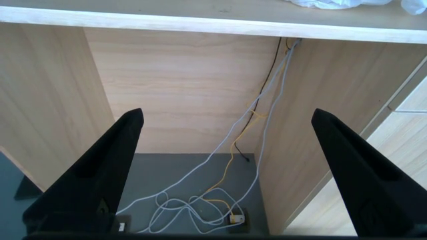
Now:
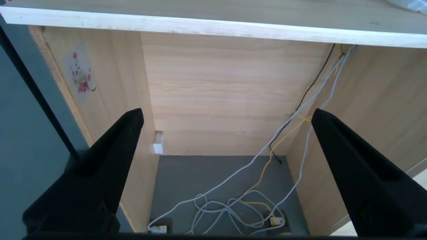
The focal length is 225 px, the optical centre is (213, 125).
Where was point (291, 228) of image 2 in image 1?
[250, 225]
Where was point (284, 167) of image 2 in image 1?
[251, 164]
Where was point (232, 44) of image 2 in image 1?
[177, 40]
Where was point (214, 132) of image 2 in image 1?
[177, 129]
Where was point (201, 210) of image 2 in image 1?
[161, 207]
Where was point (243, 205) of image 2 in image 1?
[204, 203]
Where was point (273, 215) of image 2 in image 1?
[231, 213]
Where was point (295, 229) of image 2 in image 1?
[255, 226]
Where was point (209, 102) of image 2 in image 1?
[166, 99]
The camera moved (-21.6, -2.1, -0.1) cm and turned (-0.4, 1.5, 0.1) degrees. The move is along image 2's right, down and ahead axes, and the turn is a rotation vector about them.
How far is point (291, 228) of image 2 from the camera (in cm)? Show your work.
In image 1: (250, 225)
Lens distortion: small
Corrected for the turn = (250, 225) rotated by (0.4, -1.5, -0.1) degrees = (244, 223)
Parallax in x = 244 − 291 = -47 px
Pixels from centre = 244 − 213 = 31 px
Depth = (focal length × move right − pixels from centre × move ahead) ÷ parallax = (225 × (-21.6) − 31 × (-0.1)) ÷ (-47) = (-4860 − (-3.1)) ÷ (-47) = -4856.9 ÷ (-47) = 103.3 cm
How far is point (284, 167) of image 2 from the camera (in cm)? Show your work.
In image 1: (251, 164)
Lens distortion: small
Corrected for the turn = (251, 164) rotated by (0.4, -1.5, -0.1) degrees = (245, 162)
Parallax in x = 245 − 284 = -39 px
Pixels from centre = 245 − 213 = 32 px
Depth = (focal length × move right − pixels from centre × move ahead) ÷ parallax = (225 × (-21.6) − 32 × (-0.1)) ÷ (-39) = (-4860 − (-3.2)) ÷ (-39) = -4856.8 ÷ (-39) = 124.5 cm
